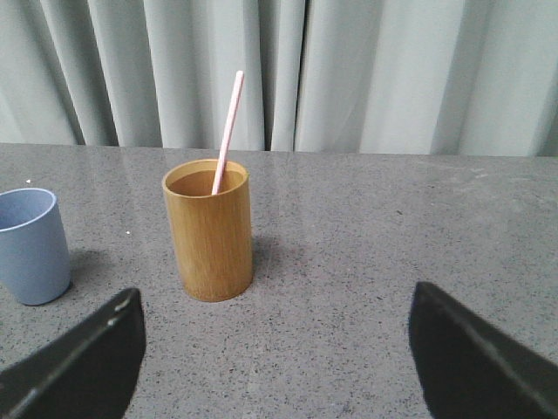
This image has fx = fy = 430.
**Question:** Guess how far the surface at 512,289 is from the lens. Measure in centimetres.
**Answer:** around 45.9 cm

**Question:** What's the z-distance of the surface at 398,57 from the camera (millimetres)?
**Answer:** around 695 mm

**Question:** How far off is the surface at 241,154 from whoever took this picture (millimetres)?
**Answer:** around 759 mm

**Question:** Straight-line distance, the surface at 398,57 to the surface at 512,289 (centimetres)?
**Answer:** around 40.4 cm

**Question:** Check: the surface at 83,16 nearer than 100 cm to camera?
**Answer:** yep

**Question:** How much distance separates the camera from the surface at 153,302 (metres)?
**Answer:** around 0.448 m

